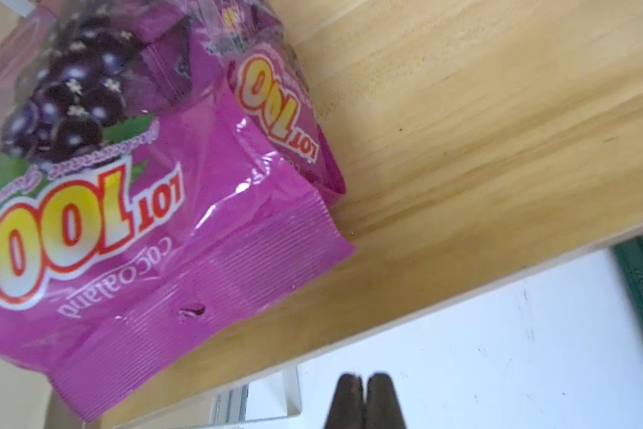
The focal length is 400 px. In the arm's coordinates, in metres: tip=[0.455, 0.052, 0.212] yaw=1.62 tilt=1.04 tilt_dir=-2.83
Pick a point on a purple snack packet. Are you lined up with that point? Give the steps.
Purple snack packet: at (152, 189)
Where the gripper would land if lowered vertically: (491, 409)
Error right in the image ≈ -0.060 m
Error up in the image ≈ 0.054 m
Image right, in the arm's axes = (cos(yaw), sin(yaw)) = (cos(1.62), sin(1.62)) = (-0.049, 0.999)
Image up, in the arm's axes = (-sin(yaw), cos(yaw)) = (-0.999, -0.049)
Move = error right × image right + error up × image up = -0.060 × (-0.049, 0.999) + 0.054 × (-0.999, -0.049) = (-0.051, -0.063) m
Target = tip + move = (0.455, 0.052) + (-0.051, -0.063) = (0.404, -0.011) m
Length of the move = √((-0.051)² + (-0.063)²) = 0.081 m
Lined up (within 0.02 m)? 0.081 ≥ 0.02, so no
